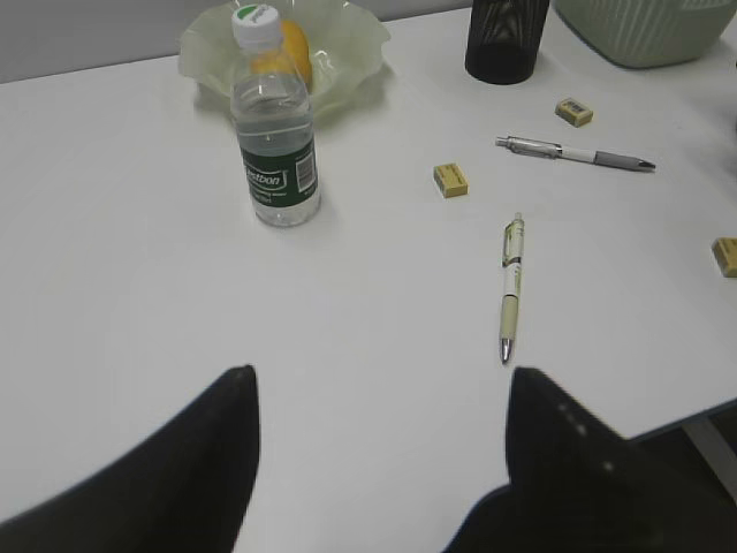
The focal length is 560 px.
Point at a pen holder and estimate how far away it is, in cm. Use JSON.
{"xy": [504, 29], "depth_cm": 58.1}
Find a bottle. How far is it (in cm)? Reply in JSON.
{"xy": [270, 103], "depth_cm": 40.1}
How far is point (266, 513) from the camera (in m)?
0.327
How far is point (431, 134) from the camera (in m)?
0.565
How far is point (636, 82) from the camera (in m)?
0.624
